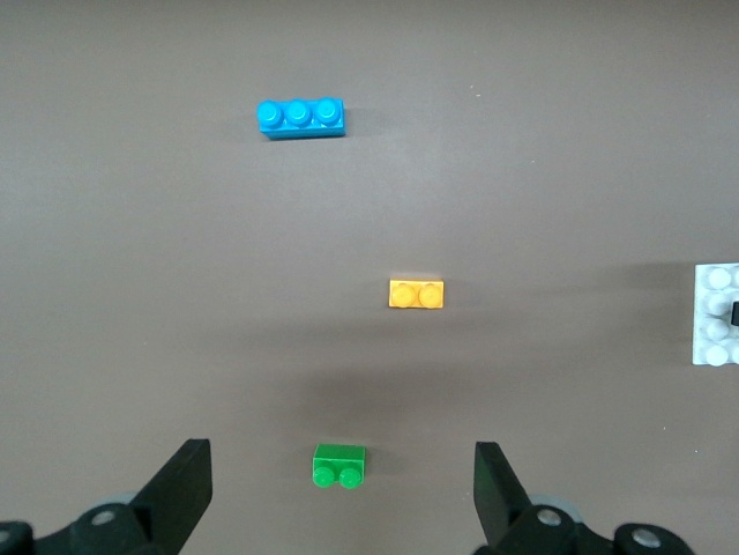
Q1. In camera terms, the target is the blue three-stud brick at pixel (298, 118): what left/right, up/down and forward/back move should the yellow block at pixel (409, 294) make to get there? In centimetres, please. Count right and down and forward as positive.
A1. [-12.3, -19.2, -2.7]

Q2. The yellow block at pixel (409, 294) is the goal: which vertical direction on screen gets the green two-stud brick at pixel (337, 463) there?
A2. up

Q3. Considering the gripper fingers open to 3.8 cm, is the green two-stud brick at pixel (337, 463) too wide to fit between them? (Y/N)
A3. Y

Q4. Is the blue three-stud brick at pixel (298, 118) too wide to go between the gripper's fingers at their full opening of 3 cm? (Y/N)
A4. Y

